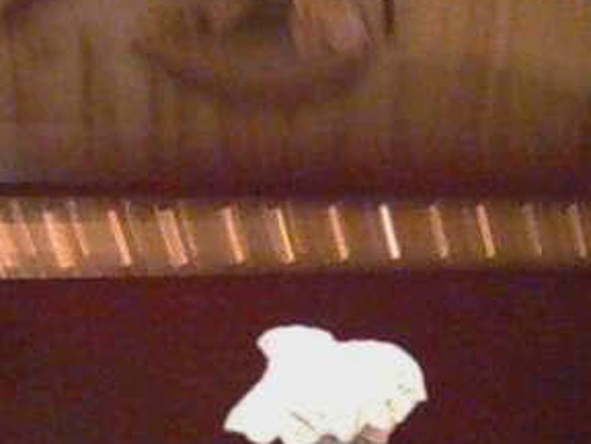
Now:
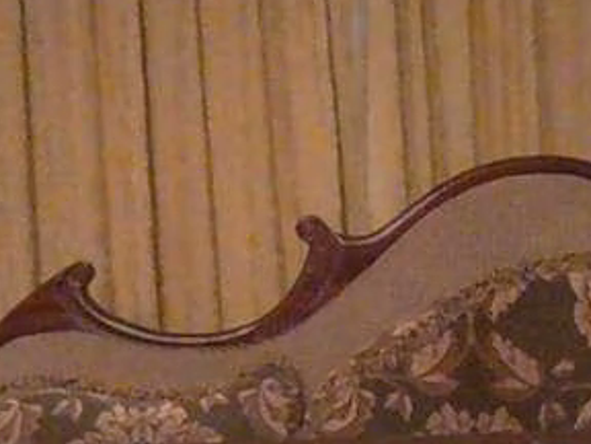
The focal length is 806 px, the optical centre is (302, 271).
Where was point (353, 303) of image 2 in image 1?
[84, 13]
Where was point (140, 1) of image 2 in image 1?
out of view
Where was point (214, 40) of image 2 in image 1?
out of view
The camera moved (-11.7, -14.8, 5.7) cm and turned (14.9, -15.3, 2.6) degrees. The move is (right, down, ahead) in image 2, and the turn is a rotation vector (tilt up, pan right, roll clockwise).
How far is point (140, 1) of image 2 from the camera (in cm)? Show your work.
Same point in image 1: out of view, so can't triangulate
Depth ≈ 234.8 cm
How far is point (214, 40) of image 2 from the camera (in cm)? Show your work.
Same point in image 1: out of view, so can't triangulate
Depth ≈ 235.2 cm
